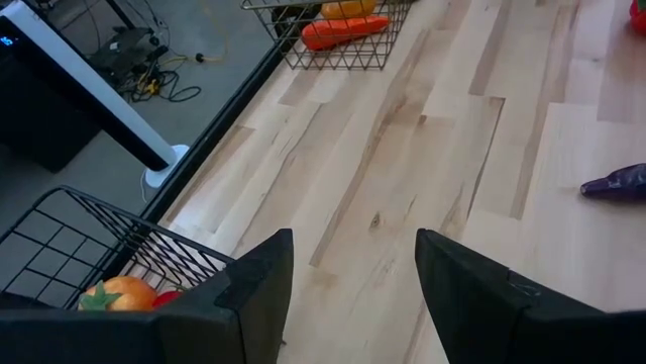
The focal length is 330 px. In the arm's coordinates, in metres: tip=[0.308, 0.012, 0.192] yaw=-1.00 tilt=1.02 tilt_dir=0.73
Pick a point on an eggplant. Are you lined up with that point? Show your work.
Eggplant: at (622, 186)
Spot straight below the gripper: (402, 353)
Offset right in the picture ≈ 0.199 m
Offset up in the picture ≈ 0.111 m
Picture right, in the arm's axes = (cos(yaw), sin(yaw)) = (cos(-1.00), sin(-1.00)) = (0.540, -0.841)
Picture up, in the arm's axes = (-sin(yaw), cos(yaw)) = (0.841, 0.540)
Move = offset right × picture right + offset up × picture up = 0.199 × (0.540, -0.841) + 0.111 × (0.841, 0.540) = (0.201, -0.107) m
Target = tip + move = (0.308, 0.012) + (0.201, -0.107) = (0.509, -0.095) m
Length of the move = √(0.201² + (-0.107)²) = 0.228 m
Lined up (within 0.02 m)? 0.228 ≥ 0.02, so no
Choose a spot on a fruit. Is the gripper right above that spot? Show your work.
Fruit: at (119, 294)
Spot straight below the gripper: (402, 353)
Offset right in the picture ≈ -0.253 m
Offset up in the picture ≈ 0.052 m
Picture right, in the arm's axes = (cos(yaw), sin(yaw)) = (cos(-1.00), sin(-1.00)) = (0.540, -0.841)
Picture up, in the arm's axes = (-sin(yaw), cos(yaw)) = (0.841, 0.540)
Move = offset right × picture right + offset up × picture up = -0.253 × (0.540, -0.841) + 0.052 × (0.841, 0.540) = (-0.093, 0.241) m
Target = tip + move = (0.308, 0.012) + (-0.093, 0.241) = (0.215, 0.253) m
Length of the move = √((-0.093)² + 0.241²) = 0.258 m
Lined up (within 0.02 m)? 0.258 ≥ 0.02, so no
